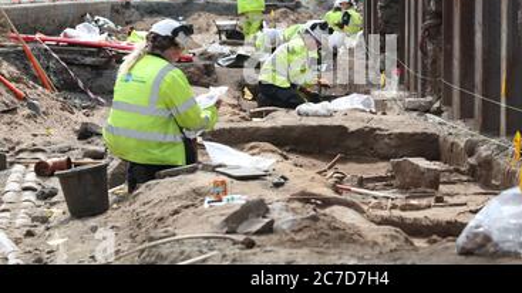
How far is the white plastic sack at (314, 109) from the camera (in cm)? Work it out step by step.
Endpoints: (295, 111), (331, 108)
Real size: about 38.6 cm
Size in pixels = sqrt((331 - 295)^2 + (111 - 108)^2) = 36 px
Focal length: about 1270 px
Distance from the camera = focal length * real size / size in pixels = 1270 * 38.6 / 36 = 1361.7 cm
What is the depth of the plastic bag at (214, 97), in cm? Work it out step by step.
Endpoints: (198, 105), (228, 86)
Real size: about 26.8 cm
Size in pixels = sqrt((228 - 198)^2 + (105 - 86)^2) = 36 px
Distance from the camera = focal length * real size / size in pixels = 1270 * 26.8 / 36 = 945.4 cm
